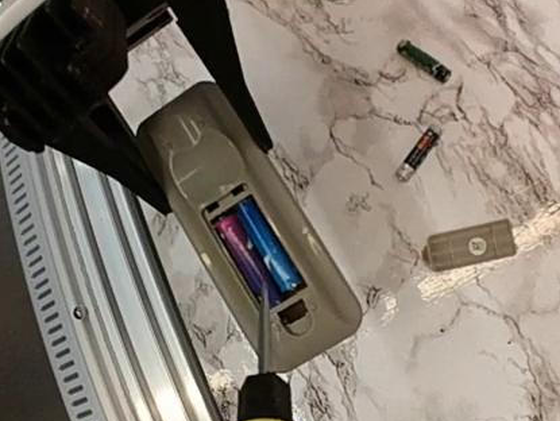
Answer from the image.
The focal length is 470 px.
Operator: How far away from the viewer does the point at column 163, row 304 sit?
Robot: 33.0 cm
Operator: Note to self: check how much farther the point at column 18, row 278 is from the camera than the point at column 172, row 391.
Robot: 5.8 cm
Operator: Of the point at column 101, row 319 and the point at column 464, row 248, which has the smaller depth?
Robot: The point at column 464, row 248
